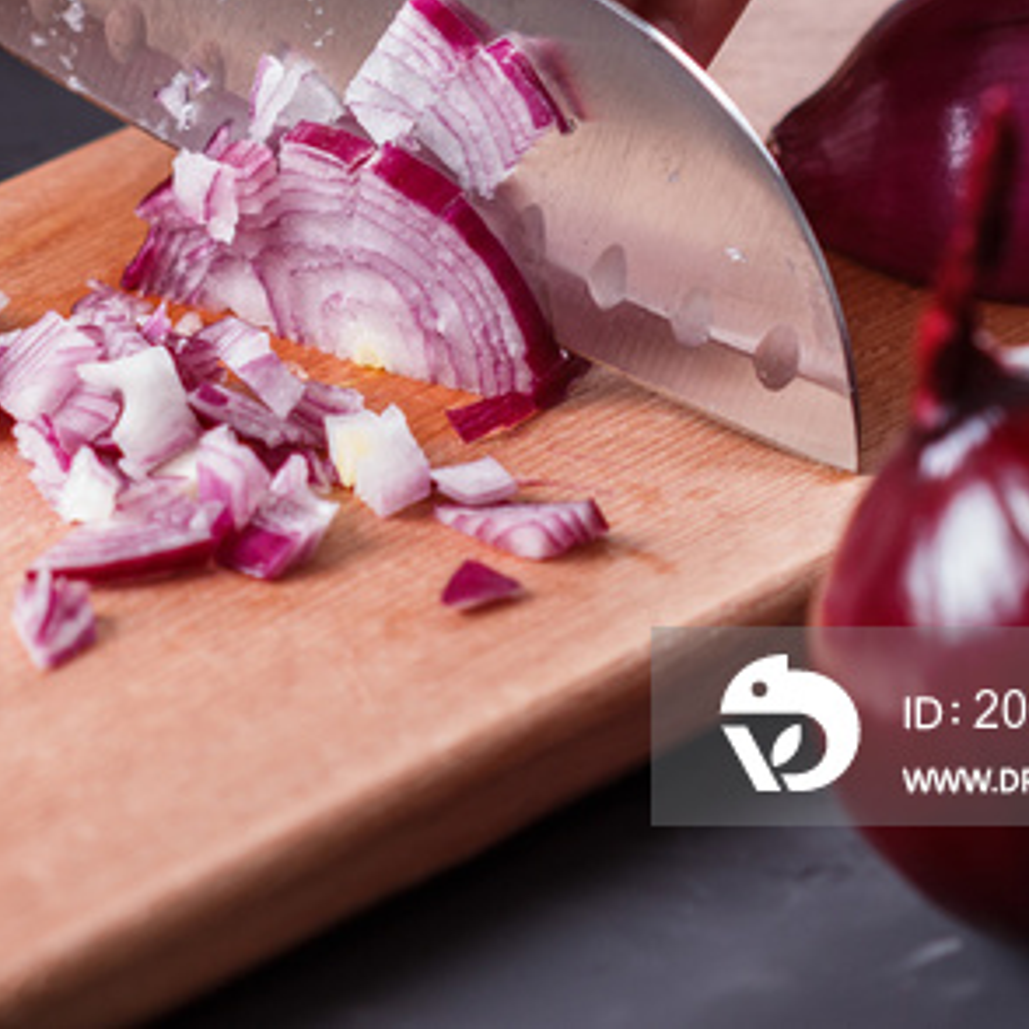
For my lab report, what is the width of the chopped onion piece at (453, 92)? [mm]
~24 mm.

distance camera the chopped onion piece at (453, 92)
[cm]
~52.1 cm.

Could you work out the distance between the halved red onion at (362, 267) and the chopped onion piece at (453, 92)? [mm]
~27 mm.

